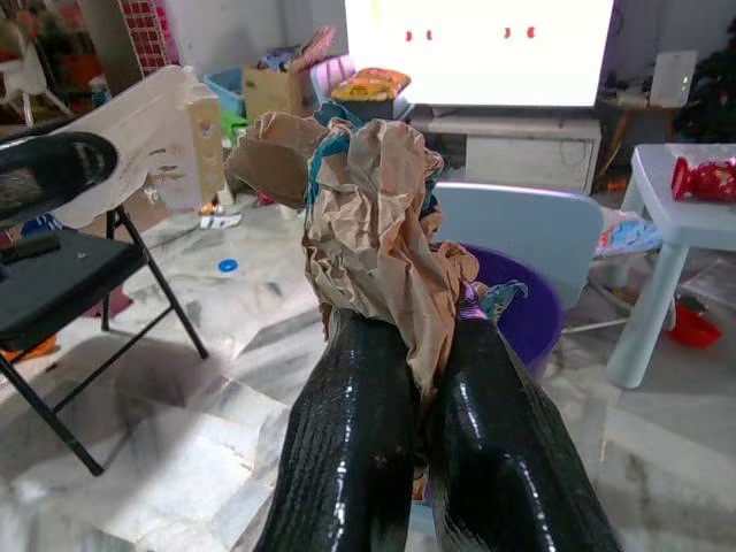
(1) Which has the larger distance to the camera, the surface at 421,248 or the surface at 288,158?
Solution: My answer is the surface at 288,158.
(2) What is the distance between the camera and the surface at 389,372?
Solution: Somewhere near 6.2cm.
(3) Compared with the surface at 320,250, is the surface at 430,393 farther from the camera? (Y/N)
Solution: N.
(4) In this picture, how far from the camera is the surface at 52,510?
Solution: The camera is 102.0cm from the surface at 52,510.
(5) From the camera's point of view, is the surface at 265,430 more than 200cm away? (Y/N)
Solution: N.
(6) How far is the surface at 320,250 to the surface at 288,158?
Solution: I'd say 3.6cm.
